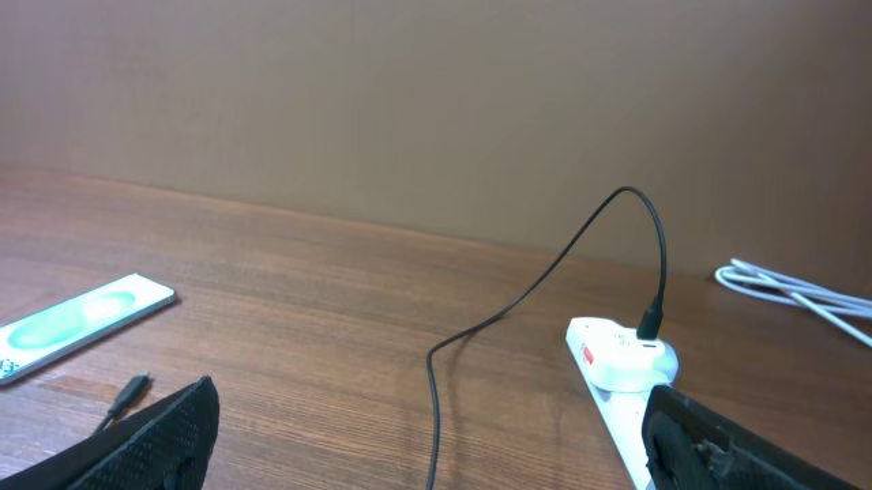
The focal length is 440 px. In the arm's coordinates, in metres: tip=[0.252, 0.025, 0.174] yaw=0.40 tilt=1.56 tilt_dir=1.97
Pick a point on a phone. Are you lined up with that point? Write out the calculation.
Phone: pixel (41, 338)
Going straight down, the gripper lands: below the picture
Offset right in the picture ≈ -0.296 m
Offset up in the picture ≈ 0.211 m
Picture right, in the arm's axes = (cos(yaw), sin(yaw)) = (cos(0.40), sin(0.40)) = (0.921, 0.389)
Picture up, in the arm's axes = (-sin(yaw), cos(yaw)) = (-0.389, 0.921)
Move = offset right * picture right + offset up * picture up = -0.296 * (0.921, 0.389) + 0.211 * (-0.389, 0.921) = (-0.355, 0.079) m
Target = tip + move = (0.252, 0.025) + (-0.355, 0.079) = (-0.103, 0.104) m
Distance to move = sqrt((-0.355)^2 + 0.079^2) = 0.364 m
Lined up (within 0.02 m)? 0.364 >= 0.02, so no
